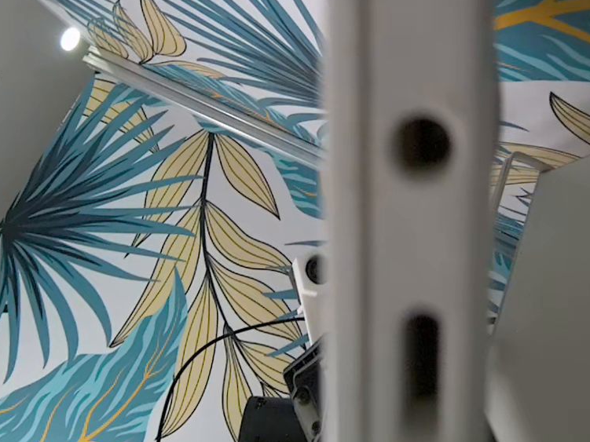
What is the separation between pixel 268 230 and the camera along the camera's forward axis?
38.51 inches

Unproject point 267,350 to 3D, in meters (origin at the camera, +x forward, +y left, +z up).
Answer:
(0.967, 0.034, -0.194)

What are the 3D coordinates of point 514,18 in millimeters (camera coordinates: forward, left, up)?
(309, -142, 121)

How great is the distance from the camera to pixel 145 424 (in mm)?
966

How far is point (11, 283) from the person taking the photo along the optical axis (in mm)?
979

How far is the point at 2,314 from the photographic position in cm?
97.6

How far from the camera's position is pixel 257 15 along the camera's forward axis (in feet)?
1.721

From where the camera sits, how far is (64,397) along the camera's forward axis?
0.970 m

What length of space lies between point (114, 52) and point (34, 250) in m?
0.325

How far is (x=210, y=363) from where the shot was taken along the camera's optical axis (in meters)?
0.967

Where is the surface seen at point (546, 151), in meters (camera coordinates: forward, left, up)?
(0.488, -0.250, 0.063)

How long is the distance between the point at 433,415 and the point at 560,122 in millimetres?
423

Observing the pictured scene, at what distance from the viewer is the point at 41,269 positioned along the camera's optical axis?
980 mm

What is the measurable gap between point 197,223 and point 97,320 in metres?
0.202

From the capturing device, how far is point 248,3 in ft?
1.663
